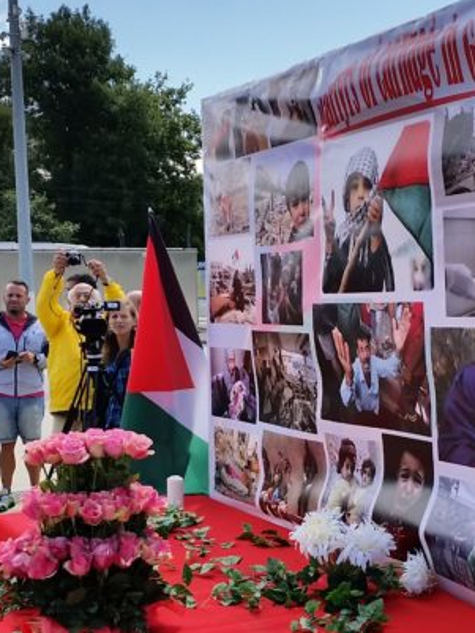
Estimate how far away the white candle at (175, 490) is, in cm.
412.5
